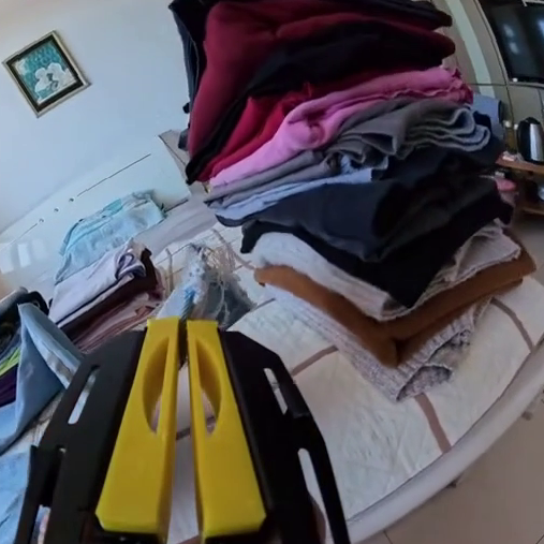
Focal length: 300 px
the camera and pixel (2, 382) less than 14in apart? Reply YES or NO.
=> NO
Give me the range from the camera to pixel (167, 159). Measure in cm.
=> 229.7cm
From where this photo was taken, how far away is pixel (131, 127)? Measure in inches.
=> 84.5in
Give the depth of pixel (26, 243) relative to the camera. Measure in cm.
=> 191.2cm
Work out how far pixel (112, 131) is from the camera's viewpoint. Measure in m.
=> 2.090m
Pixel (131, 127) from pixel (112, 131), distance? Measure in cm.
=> 15.4cm
